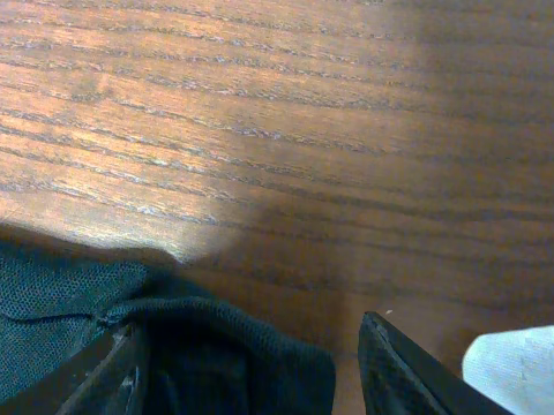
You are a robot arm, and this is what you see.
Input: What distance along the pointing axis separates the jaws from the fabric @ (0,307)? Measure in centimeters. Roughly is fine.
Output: Roughly 1 cm ahead of the tips.
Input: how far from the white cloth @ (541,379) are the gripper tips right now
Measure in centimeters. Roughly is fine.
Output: Close to 7 cm.
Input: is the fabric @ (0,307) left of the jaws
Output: yes
